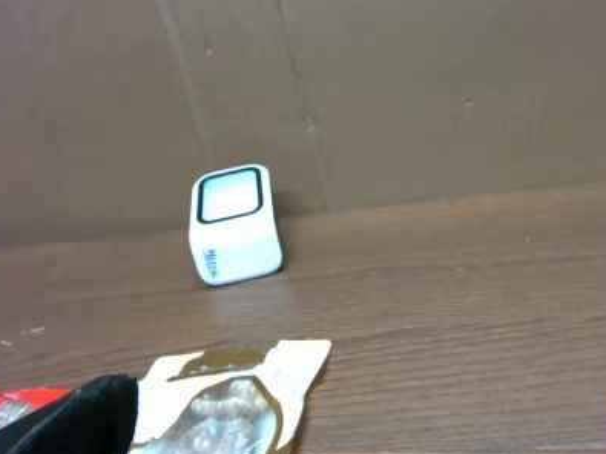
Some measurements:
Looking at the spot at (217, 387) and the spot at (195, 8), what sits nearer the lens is the spot at (217, 387).
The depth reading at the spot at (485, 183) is 60.3 cm.
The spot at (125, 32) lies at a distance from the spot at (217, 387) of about 47.1 cm.
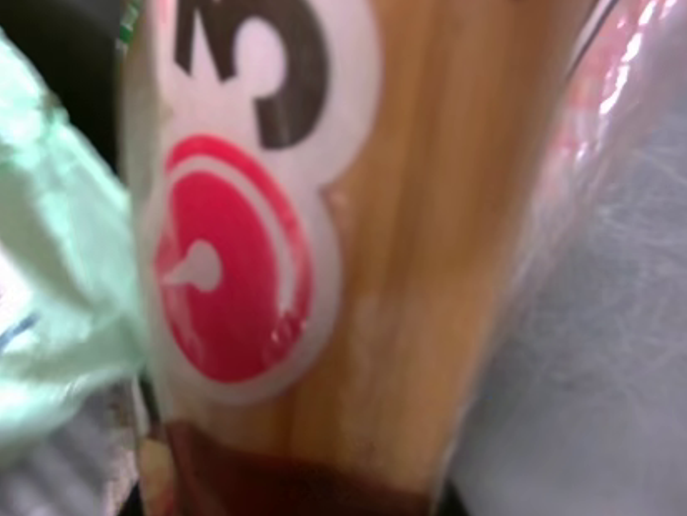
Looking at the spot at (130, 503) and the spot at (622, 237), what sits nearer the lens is the spot at (130, 503).
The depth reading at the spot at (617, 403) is 10.0 cm.
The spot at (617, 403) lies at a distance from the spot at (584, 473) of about 1.5 cm.
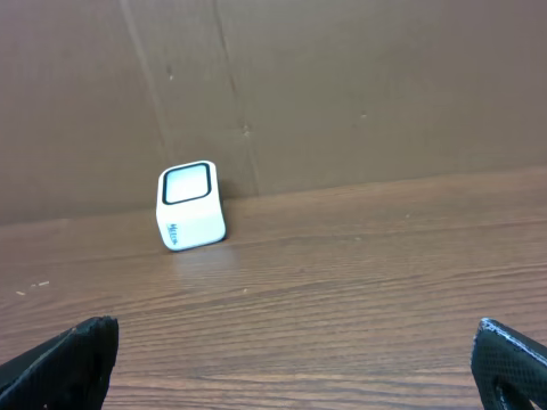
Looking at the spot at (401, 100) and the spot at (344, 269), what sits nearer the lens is the spot at (344, 269).
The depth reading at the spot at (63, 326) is 43.5 cm.
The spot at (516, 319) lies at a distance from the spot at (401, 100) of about 36.5 cm.
